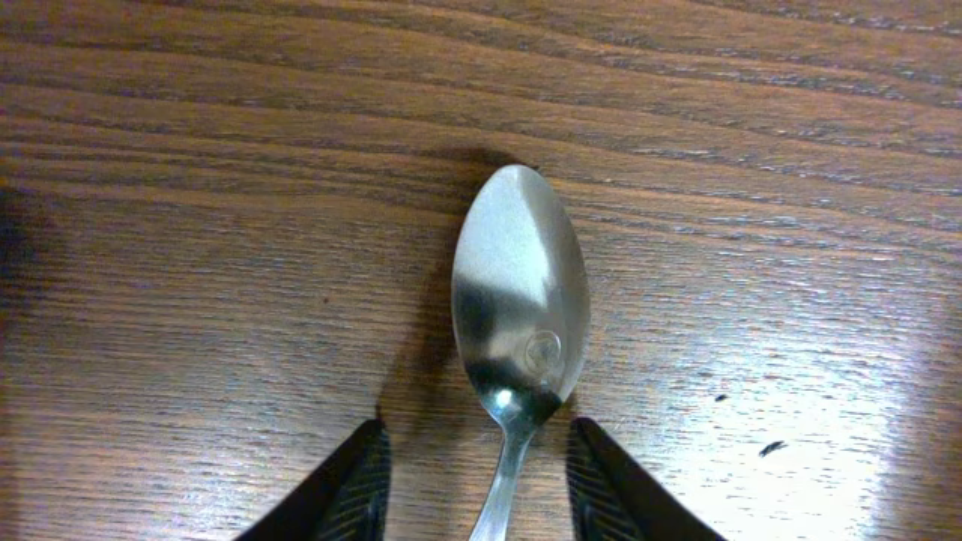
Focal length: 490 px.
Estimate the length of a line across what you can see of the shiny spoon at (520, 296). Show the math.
Real span ≈ 5.7 cm
Opposite edges: (520, 166), (520, 468)
Span in the image = 468 − 166 = 302 px
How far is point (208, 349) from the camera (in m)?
0.09
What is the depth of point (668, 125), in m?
0.08
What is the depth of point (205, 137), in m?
0.08
